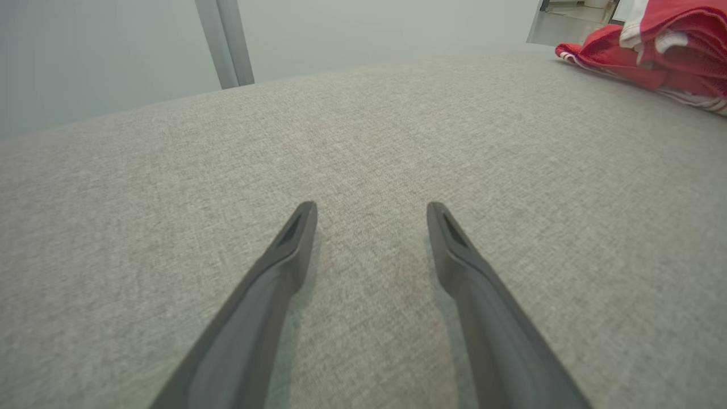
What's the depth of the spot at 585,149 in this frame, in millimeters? 168 millimeters
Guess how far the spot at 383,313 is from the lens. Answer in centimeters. 8.9 centimeters
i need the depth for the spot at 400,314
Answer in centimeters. 8.9 centimeters
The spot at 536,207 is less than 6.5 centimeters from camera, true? No
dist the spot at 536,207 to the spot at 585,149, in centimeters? 7.7 centimeters
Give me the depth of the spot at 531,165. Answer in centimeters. 15.2 centimeters
